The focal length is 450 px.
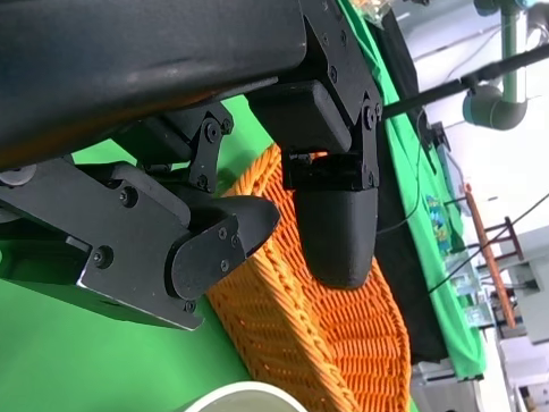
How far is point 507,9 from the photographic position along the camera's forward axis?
1147 mm

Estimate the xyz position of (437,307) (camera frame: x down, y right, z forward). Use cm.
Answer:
(21.8, 35.2, 94.2)

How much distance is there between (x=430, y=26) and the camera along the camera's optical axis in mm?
1612

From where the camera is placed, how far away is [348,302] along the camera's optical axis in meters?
0.493

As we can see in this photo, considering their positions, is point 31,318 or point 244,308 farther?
point 244,308

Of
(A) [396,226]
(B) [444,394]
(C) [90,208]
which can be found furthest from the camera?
(B) [444,394]

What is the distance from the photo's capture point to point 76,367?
24.8 centimetres

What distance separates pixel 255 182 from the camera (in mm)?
303

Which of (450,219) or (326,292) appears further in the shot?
(450,219)

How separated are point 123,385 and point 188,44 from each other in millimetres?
250

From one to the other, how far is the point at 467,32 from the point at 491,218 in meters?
0.831

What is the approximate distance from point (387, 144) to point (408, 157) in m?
0.089

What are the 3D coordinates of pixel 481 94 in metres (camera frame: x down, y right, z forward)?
(-0.359, 0.669, 1.370)

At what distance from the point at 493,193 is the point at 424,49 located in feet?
2.346

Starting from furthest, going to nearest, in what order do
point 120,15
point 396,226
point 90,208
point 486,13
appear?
point 486,13 → point 396,226 → point 90,208 → point 120,15

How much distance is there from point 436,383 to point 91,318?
100.1 cm

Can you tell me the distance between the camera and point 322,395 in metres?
0.312

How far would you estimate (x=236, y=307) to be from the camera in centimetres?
33.8

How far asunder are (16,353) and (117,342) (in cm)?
5.9

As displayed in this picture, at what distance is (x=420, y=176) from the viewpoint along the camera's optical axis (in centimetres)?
98.5

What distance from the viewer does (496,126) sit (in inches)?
52.88

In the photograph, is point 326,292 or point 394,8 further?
point 394,8

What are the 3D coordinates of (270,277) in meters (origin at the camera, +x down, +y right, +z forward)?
(0.046, -0.002, 0.290)
